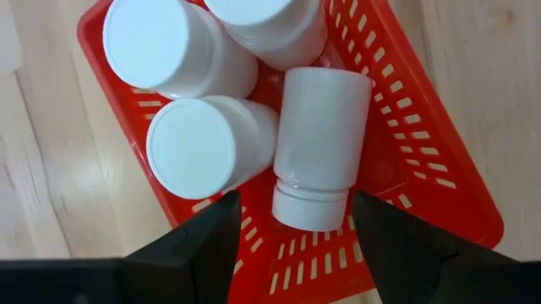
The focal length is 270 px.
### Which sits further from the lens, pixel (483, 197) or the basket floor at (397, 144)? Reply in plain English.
Of the basket floor at (397, 144) and pixel (483, 197), the one farther from the camera is the basket floor at (397, 144).

